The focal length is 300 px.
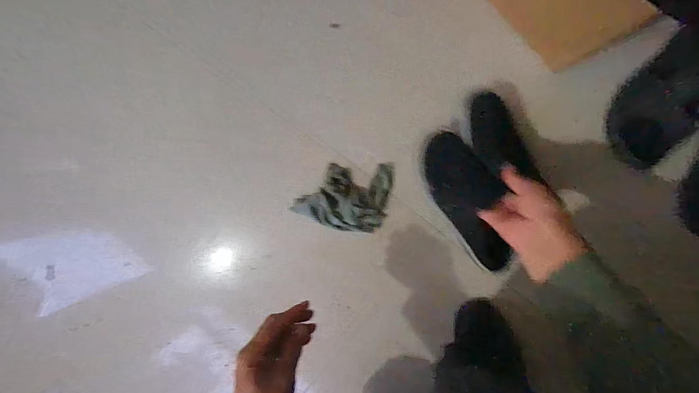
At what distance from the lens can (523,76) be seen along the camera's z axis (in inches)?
21.78

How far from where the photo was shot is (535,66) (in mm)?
539

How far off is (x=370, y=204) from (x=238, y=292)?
275 mm

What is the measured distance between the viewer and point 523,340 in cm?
50.4

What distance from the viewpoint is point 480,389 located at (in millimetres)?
511

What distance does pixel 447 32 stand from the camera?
56.4 centimetres

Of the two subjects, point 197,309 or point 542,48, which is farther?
point 542,48

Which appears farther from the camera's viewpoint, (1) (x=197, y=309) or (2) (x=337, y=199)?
(2) (x=337, y=199)

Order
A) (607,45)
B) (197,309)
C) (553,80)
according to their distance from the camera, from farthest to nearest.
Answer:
(553,80) → (607,45) → (197,309)

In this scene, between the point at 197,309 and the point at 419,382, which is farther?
the point at 419,382

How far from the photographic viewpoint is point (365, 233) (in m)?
0.573

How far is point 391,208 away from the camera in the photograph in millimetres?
580

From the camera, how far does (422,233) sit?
1.930 ft

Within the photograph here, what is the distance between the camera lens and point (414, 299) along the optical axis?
1.925ft

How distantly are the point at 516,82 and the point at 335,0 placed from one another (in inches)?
14.78

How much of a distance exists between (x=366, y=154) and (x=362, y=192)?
8.0 centimetres

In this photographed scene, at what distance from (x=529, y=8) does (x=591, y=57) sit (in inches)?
5.29

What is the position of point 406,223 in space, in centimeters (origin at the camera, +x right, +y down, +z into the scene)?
(11.3, 5.4, 58.6)

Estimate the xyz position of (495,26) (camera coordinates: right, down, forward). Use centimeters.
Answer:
(26.6, -31.2, 54.1)

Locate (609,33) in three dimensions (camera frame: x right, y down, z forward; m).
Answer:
(0.412, -0.259, 0.469)

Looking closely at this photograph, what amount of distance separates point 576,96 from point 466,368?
1.728 feet

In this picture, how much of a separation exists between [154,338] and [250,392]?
12.2cm

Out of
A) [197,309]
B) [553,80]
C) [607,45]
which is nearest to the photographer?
[197,309]
